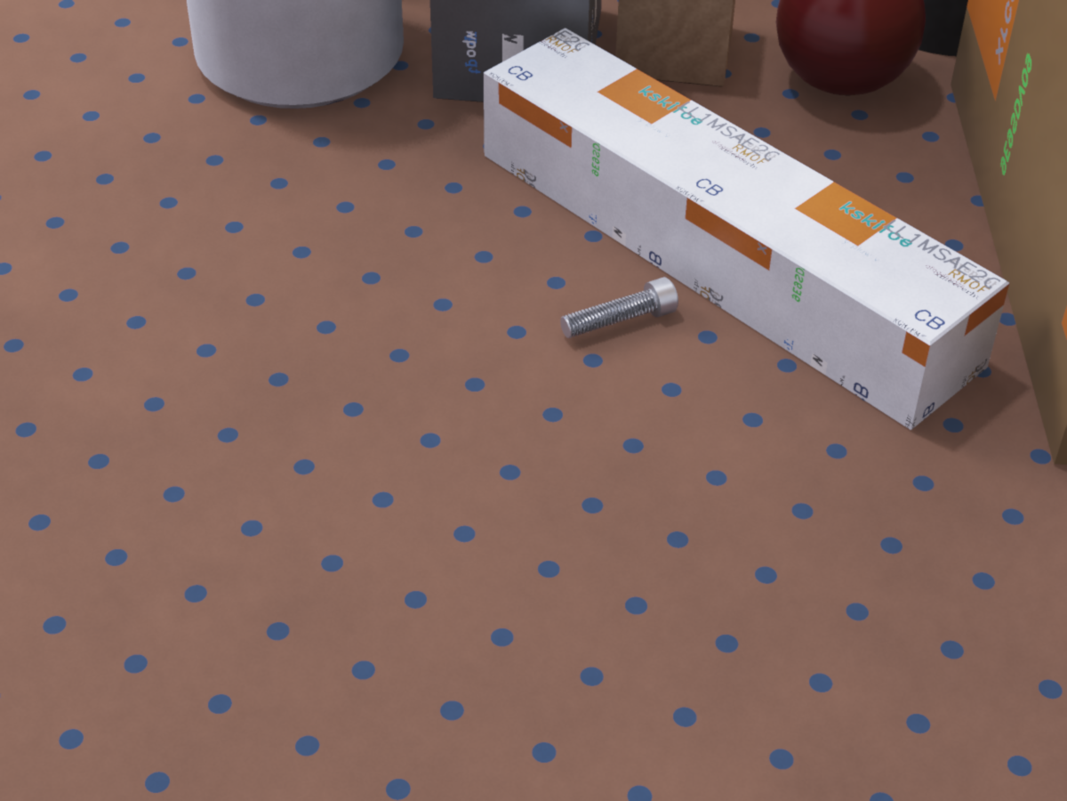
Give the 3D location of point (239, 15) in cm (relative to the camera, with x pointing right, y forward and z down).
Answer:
(-10.9, 66.3, -14.2)

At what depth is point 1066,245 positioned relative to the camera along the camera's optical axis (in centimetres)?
55.5

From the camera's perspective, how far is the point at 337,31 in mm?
671

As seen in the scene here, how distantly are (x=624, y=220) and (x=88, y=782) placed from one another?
270mm

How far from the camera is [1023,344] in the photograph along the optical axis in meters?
0.60

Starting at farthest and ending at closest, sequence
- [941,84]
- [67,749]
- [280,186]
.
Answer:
[941,84] → [280,186] → [67,749]

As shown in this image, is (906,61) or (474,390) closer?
(474,390)

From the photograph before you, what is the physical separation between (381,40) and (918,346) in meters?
0.26

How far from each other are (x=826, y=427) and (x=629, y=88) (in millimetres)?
149

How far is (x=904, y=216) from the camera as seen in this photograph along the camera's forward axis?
2.144 feet

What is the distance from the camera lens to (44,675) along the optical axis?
505mm

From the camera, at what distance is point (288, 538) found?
541mm

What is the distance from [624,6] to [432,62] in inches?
3.02

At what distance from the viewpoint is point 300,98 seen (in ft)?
2.25

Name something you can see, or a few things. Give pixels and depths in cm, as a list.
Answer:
- box (745, 225): 58.8 cm

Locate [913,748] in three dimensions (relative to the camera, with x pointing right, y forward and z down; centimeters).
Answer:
(10.4, 49.1, 9.5)

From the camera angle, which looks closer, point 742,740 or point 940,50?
point 742,740

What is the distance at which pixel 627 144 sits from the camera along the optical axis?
2.028 ft
